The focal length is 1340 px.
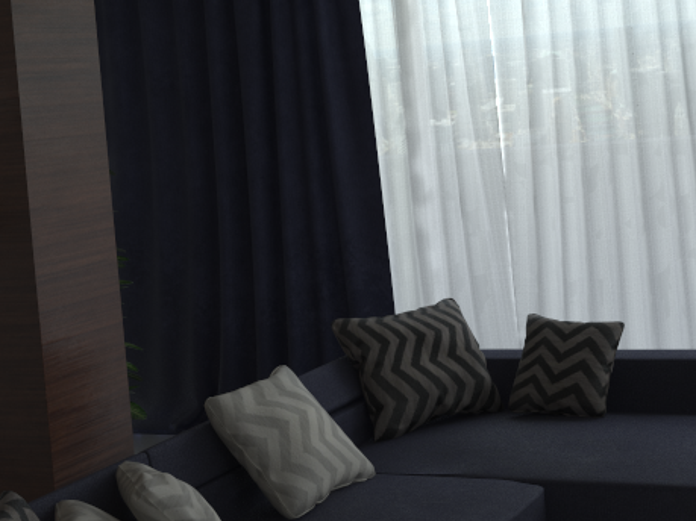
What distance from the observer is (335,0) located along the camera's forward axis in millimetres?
6223

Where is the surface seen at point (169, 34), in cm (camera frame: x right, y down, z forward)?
(-89, -113, 670)

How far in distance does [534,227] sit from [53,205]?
6.77 ft

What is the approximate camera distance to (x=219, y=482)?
14.4ft

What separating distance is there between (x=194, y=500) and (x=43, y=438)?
1555mm

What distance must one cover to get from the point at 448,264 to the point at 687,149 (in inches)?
49.0

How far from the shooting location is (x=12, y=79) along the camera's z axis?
5051 millimetres

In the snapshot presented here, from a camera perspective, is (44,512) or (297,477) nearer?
(44,512)

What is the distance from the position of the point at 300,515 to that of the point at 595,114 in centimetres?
233

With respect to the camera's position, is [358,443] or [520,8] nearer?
[358,443]

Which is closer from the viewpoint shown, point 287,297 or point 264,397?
point 264,397

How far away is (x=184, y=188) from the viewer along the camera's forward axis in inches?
267

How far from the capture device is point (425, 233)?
620 centimetres

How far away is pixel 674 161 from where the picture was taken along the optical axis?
219 inches

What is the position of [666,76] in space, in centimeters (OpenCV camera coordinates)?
(134, -77, 552)

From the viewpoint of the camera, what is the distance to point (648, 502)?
14.1ft

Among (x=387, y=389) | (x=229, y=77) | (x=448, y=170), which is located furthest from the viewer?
(x=229, y=77)

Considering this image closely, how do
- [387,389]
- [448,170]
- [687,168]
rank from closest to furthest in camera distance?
[387,389] → [687,168] → [448,170]

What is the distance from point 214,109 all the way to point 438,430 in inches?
87.1

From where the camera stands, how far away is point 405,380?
515 cm

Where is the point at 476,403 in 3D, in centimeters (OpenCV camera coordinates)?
(50, 55, 529)

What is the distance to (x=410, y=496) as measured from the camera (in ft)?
14.4

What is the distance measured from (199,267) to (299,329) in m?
0.63
